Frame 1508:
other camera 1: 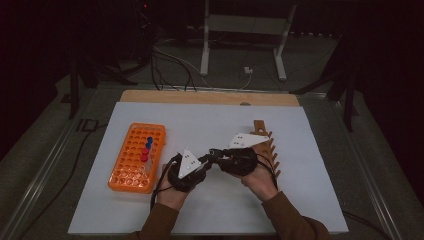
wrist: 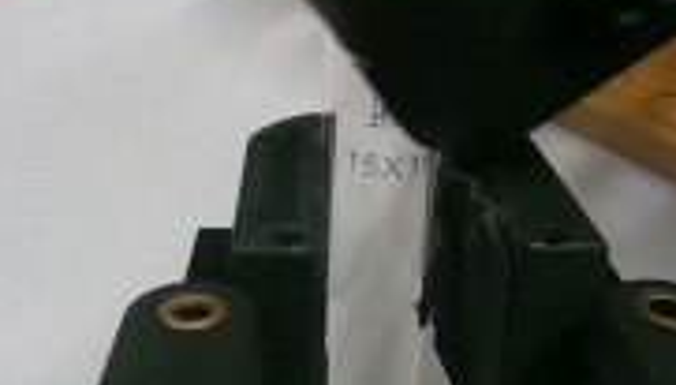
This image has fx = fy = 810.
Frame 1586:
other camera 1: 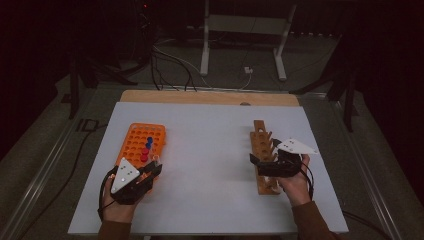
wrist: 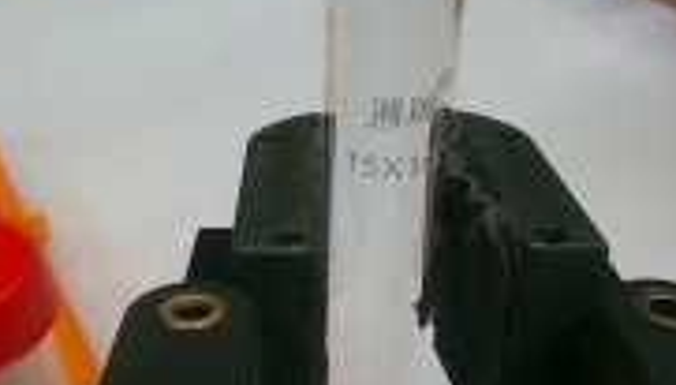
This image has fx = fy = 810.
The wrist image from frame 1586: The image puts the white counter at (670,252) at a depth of 11.0 inches.
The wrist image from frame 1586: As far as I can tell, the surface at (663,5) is 16.0 inches from the camera.
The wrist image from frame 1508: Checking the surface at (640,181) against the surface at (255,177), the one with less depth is the surface at (255,177).
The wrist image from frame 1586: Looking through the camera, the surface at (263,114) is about 13.1 inches away.
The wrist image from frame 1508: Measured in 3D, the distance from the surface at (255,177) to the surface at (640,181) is 8.5 inches.
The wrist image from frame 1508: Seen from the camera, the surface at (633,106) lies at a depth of 11.0 inches.
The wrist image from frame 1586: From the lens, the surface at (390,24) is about 3.1 inches away.
